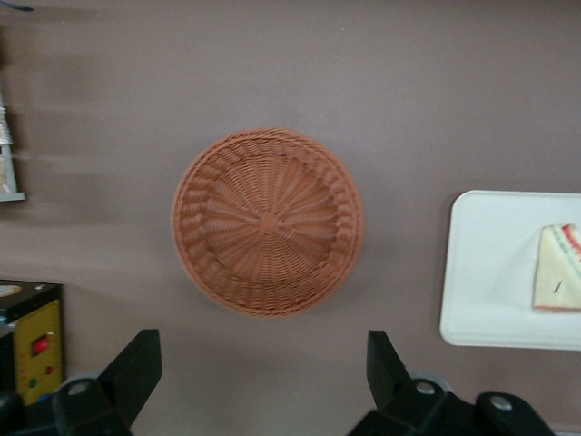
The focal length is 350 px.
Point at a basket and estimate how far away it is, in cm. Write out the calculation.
Position in the image: (269, 211)
Edge pixels: (172, 222), (363, 222)
Span in the image = 363 - 172 = 191 px
Real span ≈ 28.9 cm
Distance = focal length * real span / span in the image = 350 * 28.9 / 191 = 53.0 cm
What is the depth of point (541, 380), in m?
0.613
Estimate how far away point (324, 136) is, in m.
0.566
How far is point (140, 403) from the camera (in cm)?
12.7
